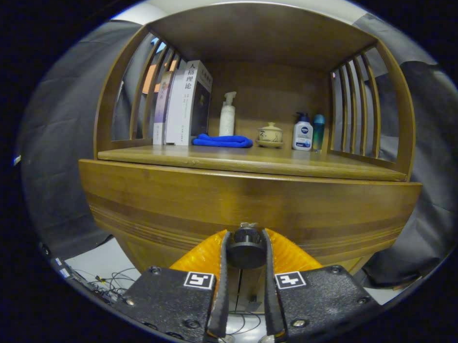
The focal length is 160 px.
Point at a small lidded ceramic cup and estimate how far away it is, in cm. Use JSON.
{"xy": [270, 134], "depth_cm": 47.9}
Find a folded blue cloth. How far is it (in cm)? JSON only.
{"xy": [222, 140], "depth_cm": 38.3}
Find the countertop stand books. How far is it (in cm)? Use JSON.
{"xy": [183, 104], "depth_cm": 33.4}
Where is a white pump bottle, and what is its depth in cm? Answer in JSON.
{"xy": [227, 114], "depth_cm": 47.1}
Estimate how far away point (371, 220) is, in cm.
14.6
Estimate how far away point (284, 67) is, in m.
0.463
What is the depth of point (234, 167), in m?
0.144
